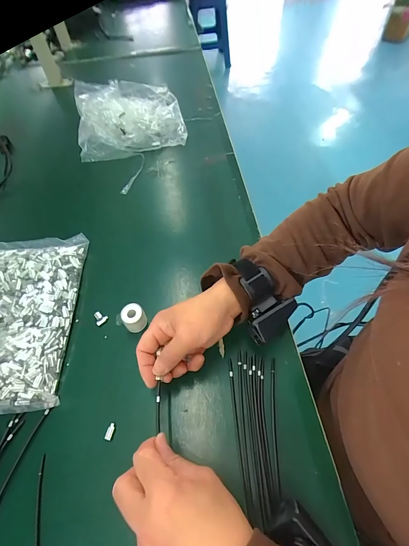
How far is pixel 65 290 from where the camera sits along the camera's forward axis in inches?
16.07

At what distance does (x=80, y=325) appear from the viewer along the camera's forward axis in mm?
400

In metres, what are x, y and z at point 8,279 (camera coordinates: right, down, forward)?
(-0.288, 0.010, 0.411)

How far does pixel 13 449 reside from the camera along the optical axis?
318 mm

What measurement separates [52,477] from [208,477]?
19.1 cm

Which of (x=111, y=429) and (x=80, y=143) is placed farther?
(x=80, y=143)

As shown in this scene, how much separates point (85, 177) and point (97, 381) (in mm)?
516

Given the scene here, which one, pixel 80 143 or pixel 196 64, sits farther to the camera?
pixel 196 64

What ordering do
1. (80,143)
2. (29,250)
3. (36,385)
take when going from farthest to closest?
(80,143)
(29,250)
(36,385)

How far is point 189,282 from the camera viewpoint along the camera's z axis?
1.410 feet

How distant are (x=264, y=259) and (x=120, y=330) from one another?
8.71 inches

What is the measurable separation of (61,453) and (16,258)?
28.2cm

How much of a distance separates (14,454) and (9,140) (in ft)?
2.173

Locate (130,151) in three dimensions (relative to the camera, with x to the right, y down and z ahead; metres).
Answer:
(-0.154, -0.254, 0.585)

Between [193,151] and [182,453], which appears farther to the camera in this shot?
[193,151]

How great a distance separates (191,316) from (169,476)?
0.450 ft

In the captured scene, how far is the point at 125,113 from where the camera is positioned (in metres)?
0.618

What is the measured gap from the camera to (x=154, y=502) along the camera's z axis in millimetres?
202

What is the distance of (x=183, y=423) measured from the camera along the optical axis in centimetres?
32.6

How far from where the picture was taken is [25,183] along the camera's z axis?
26.92 inches

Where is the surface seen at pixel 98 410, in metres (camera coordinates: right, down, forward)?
(-0.129, 0.167, 0.341)

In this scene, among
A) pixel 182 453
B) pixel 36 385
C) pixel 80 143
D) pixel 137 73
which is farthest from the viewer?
pixel 137 73

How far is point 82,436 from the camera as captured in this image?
326mm
